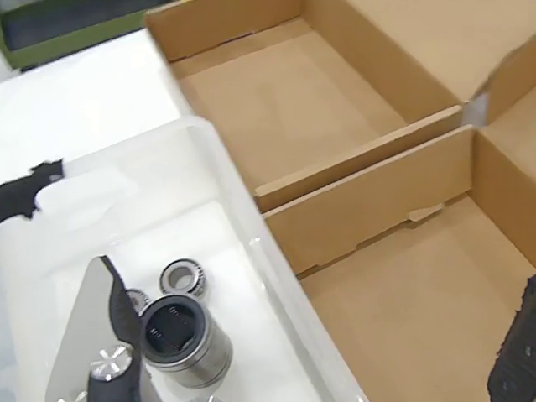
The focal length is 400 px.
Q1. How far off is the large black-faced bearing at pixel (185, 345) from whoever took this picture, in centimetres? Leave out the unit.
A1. 26.3

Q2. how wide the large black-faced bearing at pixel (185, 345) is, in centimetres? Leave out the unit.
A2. 4.5

